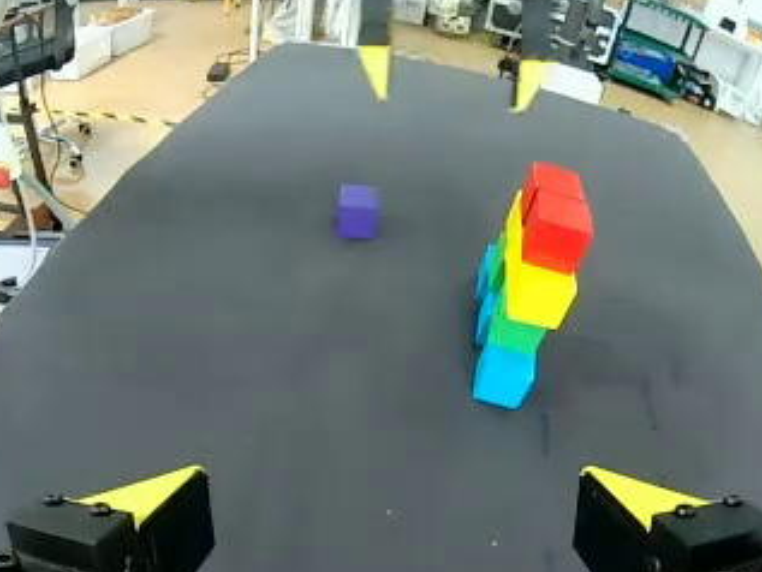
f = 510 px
the red cube @ column 558, row 224 measured width: 35 mm
deeper of the purple cube @ column 356, row 200 and the red cube @ column 558, row 224: the purple cube
